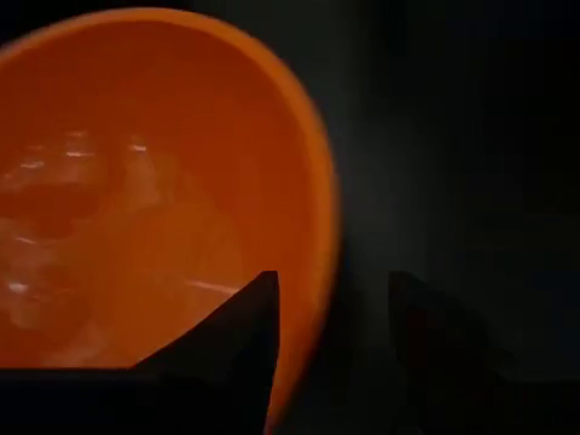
[request] Distance of the surface at (540, 346) from camera < 3.8 inches? True or false?
[reply] False.
[request] I want to know how far the surface at (236, 114) is from the surface at (398, 199). (in inches) Roughly is fine.
[reply] About 4 inches.
[request] Find the depth of the surface at (198, 85). (in inches) Roughly is fine.
[reply] About 8 inches.
[request] Tell me how far into the scene the surface at (222, 167) sits, measured from the camera. (in inches) Roughly is fine.
[reply] About 8 inches.
[request] how far between the surface at (540, 346) and the surface at (389, 233)
(in inches) Roughly is fine.
[reply] About 3 inches.
[request] how far away is the surface at (198, 85) from the surface at (401, 168)
(in inches) Roughly is fine.
[reply] About 5 inches.
[request] How far away from the viewer does the surface at (401, 168) sit? (in inches) Roughly is fine.
[reply] About 9 inches.
[request] Camera distance of the surface at (236, 114)? (in inches) Roughly is fine.
[reply] About 7 inches.
